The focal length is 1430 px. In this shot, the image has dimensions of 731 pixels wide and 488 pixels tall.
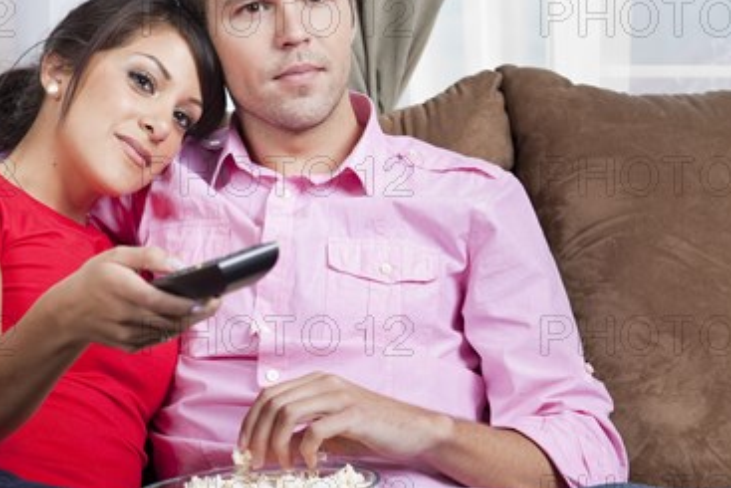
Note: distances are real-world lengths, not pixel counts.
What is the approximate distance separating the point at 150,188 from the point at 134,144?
178 mm

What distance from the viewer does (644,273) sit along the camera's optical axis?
2.05 meters

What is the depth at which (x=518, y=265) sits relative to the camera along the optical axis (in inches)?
71.9

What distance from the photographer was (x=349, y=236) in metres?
1.85

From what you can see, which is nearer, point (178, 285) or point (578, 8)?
point (178, 285)

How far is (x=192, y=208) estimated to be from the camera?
1864 mm

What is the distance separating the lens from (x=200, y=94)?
180 cm

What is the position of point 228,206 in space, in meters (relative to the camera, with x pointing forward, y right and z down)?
(1.86, -0.18, -0.05)

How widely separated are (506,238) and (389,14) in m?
1.13

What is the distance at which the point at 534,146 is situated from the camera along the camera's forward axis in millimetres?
2161

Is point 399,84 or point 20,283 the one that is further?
point 399,84

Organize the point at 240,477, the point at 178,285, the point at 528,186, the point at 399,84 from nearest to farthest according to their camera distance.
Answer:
the point at 178,285, the point at 240,477, the point at 528,186, the point at 399,84

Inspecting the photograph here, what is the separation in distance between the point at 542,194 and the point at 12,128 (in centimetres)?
78

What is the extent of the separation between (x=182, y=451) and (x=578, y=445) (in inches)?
18.8

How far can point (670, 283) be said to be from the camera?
204 cm

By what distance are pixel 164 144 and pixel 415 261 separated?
0.35 m

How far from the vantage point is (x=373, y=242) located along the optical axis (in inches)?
72.4

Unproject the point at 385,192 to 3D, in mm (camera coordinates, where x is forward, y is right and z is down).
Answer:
(1884, 26, -68)

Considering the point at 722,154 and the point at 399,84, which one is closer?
the point at 722,154

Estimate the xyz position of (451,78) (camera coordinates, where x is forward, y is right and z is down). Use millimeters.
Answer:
(3115, 186, -360)

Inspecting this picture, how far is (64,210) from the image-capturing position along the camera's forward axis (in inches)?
68.1

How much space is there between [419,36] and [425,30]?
0.06 ft

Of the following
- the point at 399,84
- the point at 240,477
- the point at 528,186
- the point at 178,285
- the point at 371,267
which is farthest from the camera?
the point at 399,84
